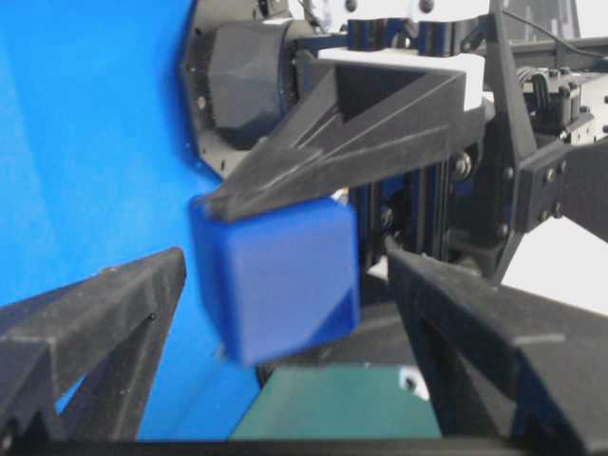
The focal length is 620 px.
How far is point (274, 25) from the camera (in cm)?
56.7
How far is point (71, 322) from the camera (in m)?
0.098
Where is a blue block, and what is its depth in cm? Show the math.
Location: (279, 271)
Opposite edges: (201, 283), (357, 275)
Size in the image = √((357 - 201)² + (283 - 275)²) = 156 px
Physical size ≈ 4.5 cm
Depth = focal length × physical size / size in the image = 620 × 4.5 / 156 = 17.9 cm
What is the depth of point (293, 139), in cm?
19.2
